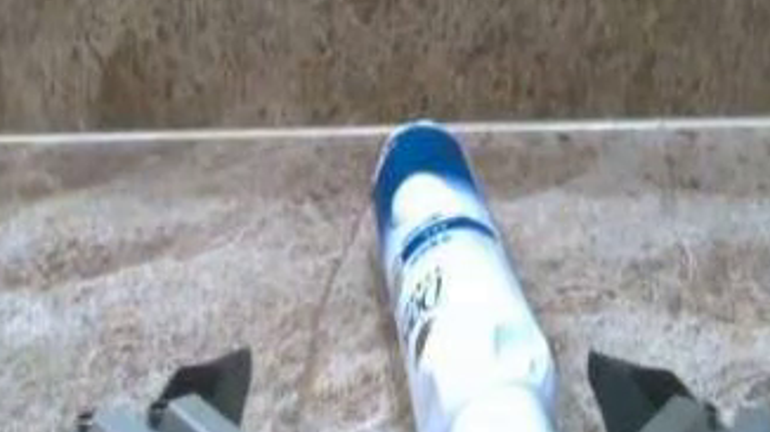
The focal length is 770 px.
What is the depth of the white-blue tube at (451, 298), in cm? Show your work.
True size ≈ 3.9 cm
Opposite edges: (390, 312), (521, 284)
Apparent size = √((521 - 390)² + (312 - 284)²) = 134 px
Depth = focal length · true size / apparent size = 770 · 3.9 / 134 = 22.4 cm
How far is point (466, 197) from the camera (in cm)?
24.8
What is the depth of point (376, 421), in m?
0.231
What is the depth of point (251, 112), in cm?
37.3
